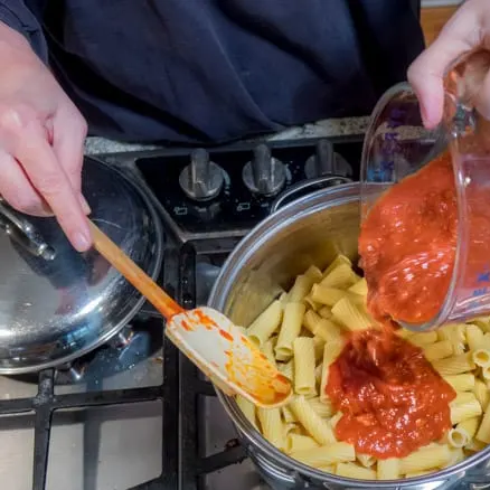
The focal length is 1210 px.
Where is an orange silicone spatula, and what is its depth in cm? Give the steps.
Location: (206, 338)
Edge pixels: (92, 231), (282, 403)
Apparent span = sqrt((282 - 92)^2 + (403 - 231)^2) = 256 px
True span: about 17.2 cm
Distance = focal length * true span / apparent span = 1210 * 17.2 / 256 = 81.3 cm
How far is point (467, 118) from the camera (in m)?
0.748
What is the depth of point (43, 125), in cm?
80.5
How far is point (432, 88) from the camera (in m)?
0.731
